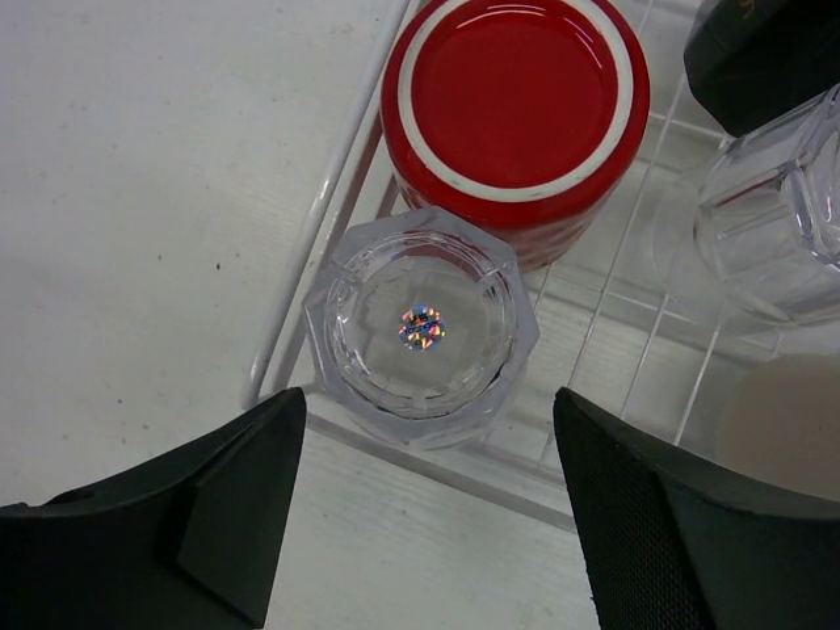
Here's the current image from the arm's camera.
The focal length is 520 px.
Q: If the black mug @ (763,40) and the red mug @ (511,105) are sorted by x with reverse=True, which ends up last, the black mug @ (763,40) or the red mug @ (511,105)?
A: the red mug
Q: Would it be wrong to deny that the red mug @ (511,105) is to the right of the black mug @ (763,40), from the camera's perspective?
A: no
